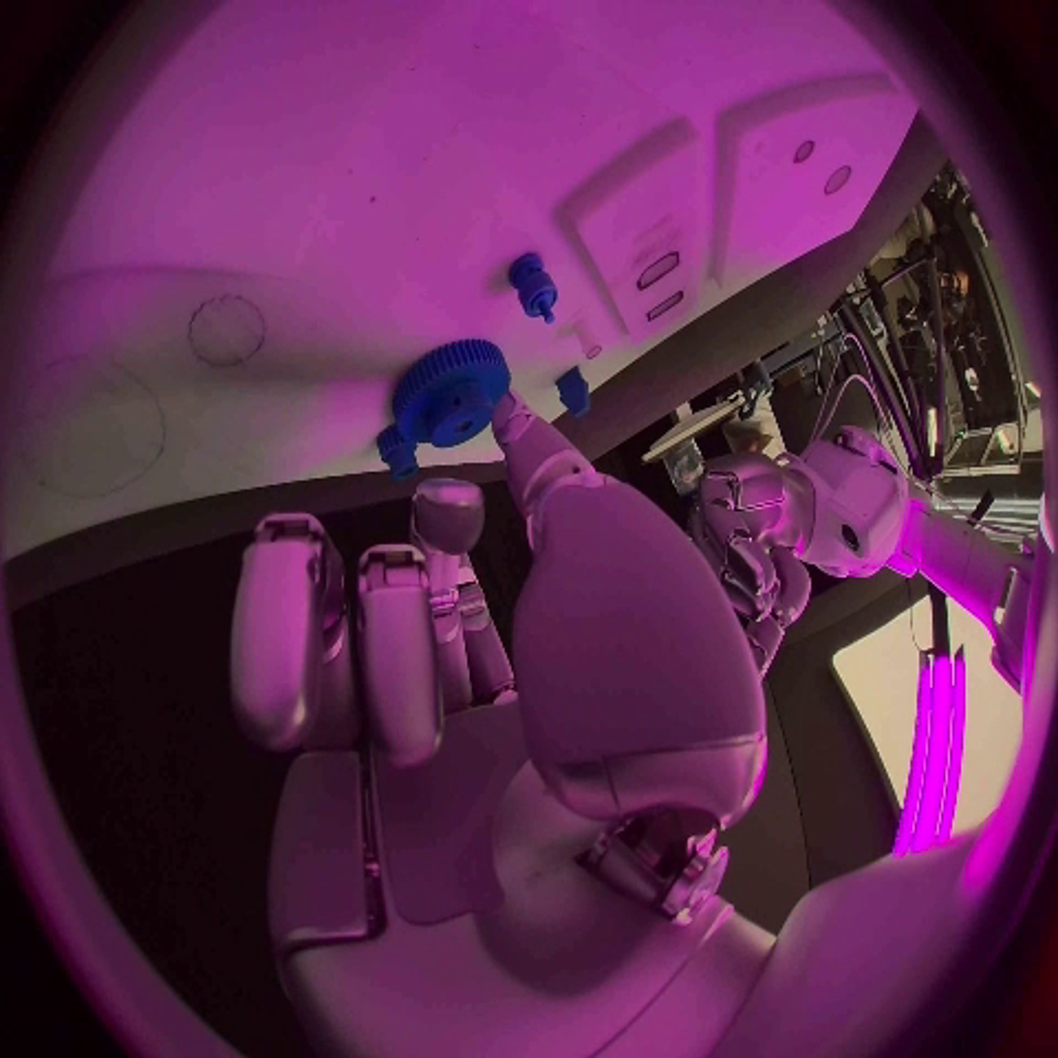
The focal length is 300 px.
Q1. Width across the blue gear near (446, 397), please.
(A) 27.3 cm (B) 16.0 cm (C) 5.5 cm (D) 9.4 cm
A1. (C) 5.5 cm

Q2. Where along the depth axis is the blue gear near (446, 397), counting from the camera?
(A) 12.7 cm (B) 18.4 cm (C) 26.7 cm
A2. (A) 12.7 cm

